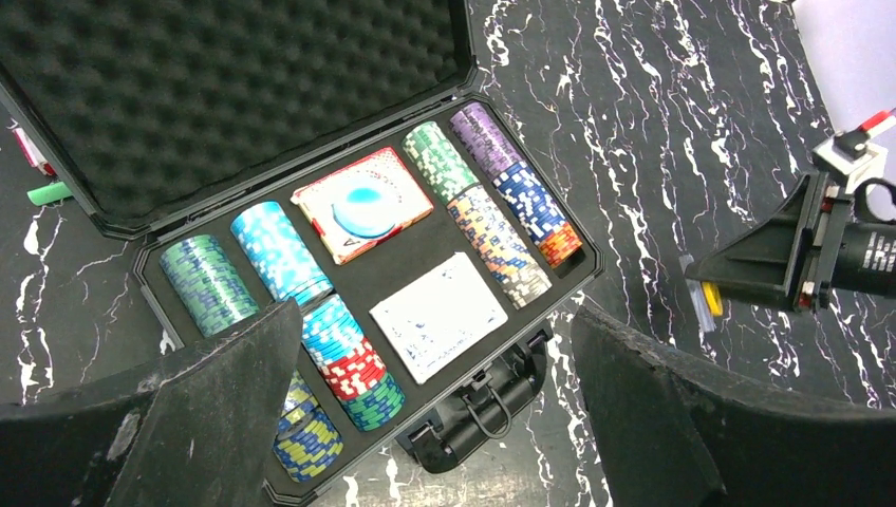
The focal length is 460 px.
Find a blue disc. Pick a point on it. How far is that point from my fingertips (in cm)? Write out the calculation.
Where the fingertips would meet: at (432, 312), depth ≈ 14.9 cm
Blue disc: at (365, 206), depth ≈ 35.4 cm
Forward = object depth - fingertip depth = 35.4 - 14.9 = 20.5 cm
Right of the fingertips ≈ -5.5 cm
Down from the fingertips ≈ -5.8 cm
Distance = √(forward² + right² + down²) = √(20.5² + (-5.5)² + (-5.8)²) = 22.0 cm
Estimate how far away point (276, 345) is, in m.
0.13
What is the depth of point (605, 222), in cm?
49.6
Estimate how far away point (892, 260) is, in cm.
33.6
